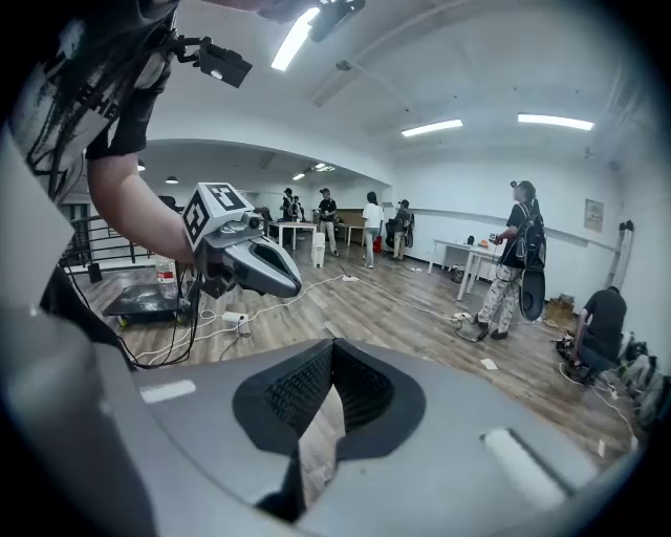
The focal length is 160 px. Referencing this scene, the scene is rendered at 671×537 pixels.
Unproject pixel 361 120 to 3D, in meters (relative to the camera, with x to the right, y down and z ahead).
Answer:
(0.576, -3.251, 2.892)

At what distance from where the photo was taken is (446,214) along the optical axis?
139.40 inches

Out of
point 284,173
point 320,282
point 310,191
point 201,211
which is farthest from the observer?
point 310,191

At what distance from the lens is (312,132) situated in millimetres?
2577

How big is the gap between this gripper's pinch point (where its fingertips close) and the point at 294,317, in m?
1.326

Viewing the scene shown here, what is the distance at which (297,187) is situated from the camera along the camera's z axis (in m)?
5.241

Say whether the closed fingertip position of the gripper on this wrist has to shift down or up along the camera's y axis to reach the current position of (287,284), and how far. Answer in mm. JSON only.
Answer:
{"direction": "up", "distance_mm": 24}

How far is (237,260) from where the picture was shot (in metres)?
0.182

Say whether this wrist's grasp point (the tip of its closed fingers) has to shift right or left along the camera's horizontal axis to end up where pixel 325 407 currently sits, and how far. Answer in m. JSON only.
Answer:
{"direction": "left", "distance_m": 0.044}

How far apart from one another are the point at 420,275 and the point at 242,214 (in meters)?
3.797

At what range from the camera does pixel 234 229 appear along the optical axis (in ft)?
0.655

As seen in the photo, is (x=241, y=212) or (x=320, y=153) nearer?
(x=241, y=212)

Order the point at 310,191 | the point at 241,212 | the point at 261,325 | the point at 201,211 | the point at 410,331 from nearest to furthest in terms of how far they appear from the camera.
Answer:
1. the point at 201,211
2. the point at 241,212
3. the point at 261,325
4. the point at 410,331
5. the point at 310,191

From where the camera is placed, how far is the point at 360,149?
10.887 feet

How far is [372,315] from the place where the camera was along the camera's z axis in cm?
153.9

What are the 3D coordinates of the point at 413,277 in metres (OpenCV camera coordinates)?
(1.627, 0.328, 3.119)

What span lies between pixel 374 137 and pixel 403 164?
136.4 cm

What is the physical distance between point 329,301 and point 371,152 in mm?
3864

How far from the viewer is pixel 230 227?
0.646ft

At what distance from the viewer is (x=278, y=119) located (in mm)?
2139

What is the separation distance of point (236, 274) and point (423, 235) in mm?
4810

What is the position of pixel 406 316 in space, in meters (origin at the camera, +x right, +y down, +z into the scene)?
(0.762, 0.591, 1.587)

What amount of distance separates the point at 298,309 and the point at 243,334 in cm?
54.5

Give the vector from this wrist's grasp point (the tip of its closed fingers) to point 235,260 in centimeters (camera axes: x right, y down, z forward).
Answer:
(-12.2, -5.4, 7.6)

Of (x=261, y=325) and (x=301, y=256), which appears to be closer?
(x=261, y=325)

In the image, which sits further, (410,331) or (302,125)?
(302,125)

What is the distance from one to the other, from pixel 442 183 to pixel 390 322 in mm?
4008
